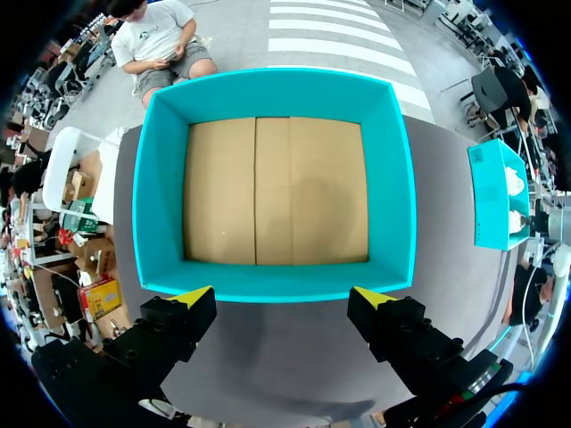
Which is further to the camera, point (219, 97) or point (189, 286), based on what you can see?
point (219, 97)

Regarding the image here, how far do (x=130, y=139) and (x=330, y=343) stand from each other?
69.1cm

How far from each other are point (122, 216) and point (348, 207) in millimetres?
511

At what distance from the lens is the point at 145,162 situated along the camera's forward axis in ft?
0.698

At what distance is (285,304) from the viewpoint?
13.35 inches

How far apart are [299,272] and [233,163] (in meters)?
0.224

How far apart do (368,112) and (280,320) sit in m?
0.435

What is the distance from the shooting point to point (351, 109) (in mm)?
286

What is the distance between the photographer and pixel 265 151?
331mm

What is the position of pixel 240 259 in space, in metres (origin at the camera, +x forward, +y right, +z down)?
(0.331, -0.078, 0.074)

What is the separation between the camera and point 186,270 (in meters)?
0.275

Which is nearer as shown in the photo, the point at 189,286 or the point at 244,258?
the point at 189,286

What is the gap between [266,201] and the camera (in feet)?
1.090

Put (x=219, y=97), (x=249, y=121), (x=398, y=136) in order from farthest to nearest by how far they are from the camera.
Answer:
(x=249, y=121), (x=219, y=97), (x=398, y=136)

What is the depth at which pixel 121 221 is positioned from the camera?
1.101 feet

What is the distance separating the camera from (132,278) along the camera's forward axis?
33.6 centimetres

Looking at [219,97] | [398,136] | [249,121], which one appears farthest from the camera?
[249,121]

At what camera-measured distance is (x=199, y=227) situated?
13.06 inches

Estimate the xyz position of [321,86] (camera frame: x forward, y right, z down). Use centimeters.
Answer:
(23.0, 5.7, -20.0)

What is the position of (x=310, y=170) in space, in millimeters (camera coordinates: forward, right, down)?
(332, 49, -86)

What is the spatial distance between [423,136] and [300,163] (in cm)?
33.3

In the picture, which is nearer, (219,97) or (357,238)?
(219,97)

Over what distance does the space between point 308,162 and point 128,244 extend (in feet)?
1.462
